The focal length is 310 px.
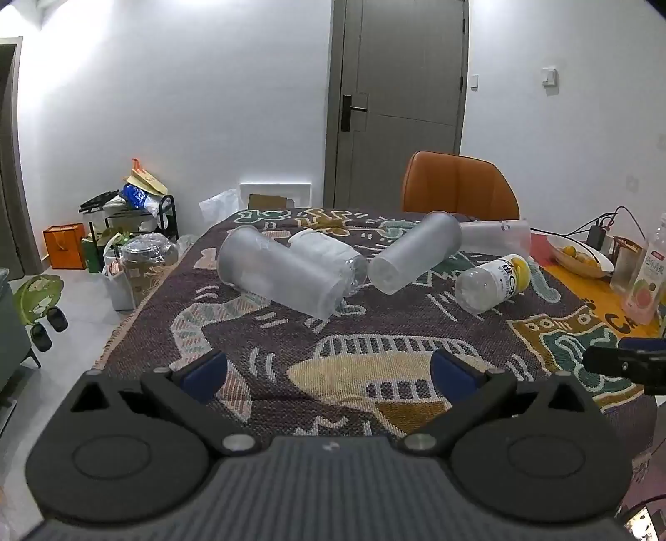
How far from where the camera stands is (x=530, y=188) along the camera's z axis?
1.137 meters

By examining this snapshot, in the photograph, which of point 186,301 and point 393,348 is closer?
point 393,348

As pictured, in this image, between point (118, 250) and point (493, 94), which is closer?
point (493, 94)

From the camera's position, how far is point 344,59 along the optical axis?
4.843ft

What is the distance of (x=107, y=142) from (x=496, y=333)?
2298mm

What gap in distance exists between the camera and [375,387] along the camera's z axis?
0.273 meters

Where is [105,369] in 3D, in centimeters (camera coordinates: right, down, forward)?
(-23.5, 9.6, 25.2)

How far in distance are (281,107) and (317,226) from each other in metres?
1.352

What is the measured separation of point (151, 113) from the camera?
4.925ft

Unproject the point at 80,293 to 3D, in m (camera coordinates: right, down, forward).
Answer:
(-1.674, 0.099, 1.572)

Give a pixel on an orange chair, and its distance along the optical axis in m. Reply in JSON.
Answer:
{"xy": [458, 183], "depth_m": 0.981}

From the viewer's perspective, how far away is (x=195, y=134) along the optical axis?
1615mm

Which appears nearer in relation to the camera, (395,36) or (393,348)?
(393,348)

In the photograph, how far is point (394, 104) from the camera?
1625mm

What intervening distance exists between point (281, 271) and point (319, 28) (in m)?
1.761

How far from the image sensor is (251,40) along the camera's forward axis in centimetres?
137.0

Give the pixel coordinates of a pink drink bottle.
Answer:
[645,279]

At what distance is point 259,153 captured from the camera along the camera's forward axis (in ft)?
5.647

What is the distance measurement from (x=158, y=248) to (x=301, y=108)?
110.7cm
